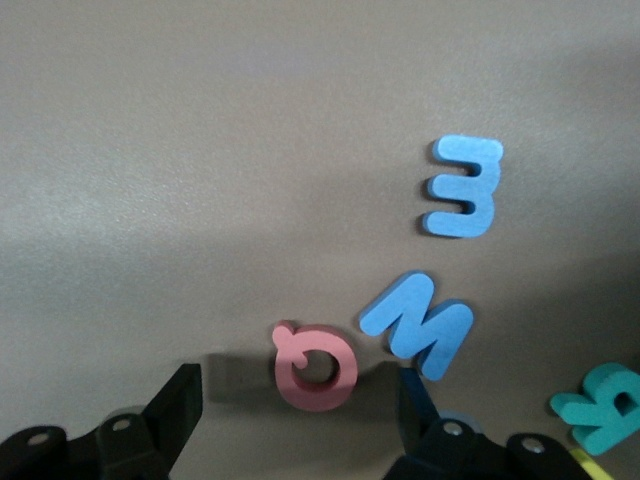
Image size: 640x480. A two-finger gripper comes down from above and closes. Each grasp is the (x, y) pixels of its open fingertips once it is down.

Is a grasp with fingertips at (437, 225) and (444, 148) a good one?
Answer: No

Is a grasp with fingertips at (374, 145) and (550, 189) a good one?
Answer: Yes

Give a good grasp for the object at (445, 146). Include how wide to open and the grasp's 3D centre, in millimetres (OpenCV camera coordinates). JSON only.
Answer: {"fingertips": [[453, 258], [464, 115]], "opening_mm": 53, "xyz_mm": [51, -21, 145]}

